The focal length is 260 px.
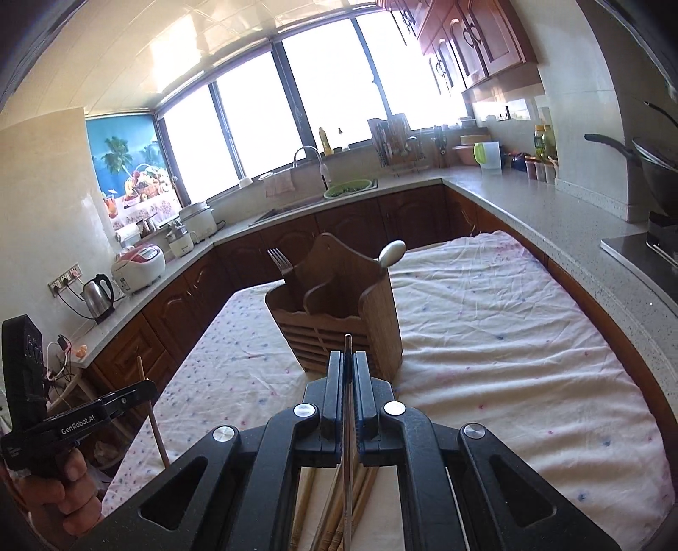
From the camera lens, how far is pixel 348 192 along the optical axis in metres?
1.35

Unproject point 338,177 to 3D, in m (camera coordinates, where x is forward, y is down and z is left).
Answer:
(1.694, -0.788, 0.043)

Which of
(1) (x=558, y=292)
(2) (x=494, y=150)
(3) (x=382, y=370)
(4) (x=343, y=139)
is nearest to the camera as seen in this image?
(3) (x=382, y=370)

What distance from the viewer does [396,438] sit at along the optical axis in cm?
6.6

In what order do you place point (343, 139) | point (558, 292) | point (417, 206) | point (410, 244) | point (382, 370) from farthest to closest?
1. point (343, 139)
2. point (410, 244)
3. point (417, 206)
4. point (558, 292)
5. point (382, 370)

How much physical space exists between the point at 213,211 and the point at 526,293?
88.23 inches

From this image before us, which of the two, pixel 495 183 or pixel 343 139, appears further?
pixel 343 139

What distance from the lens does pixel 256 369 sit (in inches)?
15.89

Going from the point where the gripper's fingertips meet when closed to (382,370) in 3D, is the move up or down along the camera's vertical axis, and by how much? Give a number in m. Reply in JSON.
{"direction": "down", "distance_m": 0.054}

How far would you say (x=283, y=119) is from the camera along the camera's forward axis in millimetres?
1693

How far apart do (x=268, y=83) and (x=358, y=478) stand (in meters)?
2.35

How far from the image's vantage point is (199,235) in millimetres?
1684

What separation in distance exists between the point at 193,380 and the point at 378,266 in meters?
0.40

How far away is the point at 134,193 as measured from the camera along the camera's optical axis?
4.774 feet

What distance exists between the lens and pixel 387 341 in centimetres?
29.3

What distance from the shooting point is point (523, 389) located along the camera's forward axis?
22.9 centimetres

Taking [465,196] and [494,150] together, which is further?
[494,150]

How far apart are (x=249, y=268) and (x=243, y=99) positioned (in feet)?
4.79

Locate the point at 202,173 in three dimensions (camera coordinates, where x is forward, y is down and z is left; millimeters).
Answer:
(1943, -1062, 1291)

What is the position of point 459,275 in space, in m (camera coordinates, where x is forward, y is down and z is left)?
(0.469, -0.030, -0.221)

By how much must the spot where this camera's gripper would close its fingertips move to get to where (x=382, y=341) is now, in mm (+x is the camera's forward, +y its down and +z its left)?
(154, 19, -41)

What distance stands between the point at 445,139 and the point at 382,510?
175.2 centimetres

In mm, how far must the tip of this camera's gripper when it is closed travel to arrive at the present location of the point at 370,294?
131

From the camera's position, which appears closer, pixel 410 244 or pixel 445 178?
pixel 445 178

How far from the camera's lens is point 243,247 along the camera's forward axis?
148.2 cm

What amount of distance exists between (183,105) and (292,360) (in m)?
2.58

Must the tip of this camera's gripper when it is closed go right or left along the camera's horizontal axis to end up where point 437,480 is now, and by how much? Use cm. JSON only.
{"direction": "right", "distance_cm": 2.0}
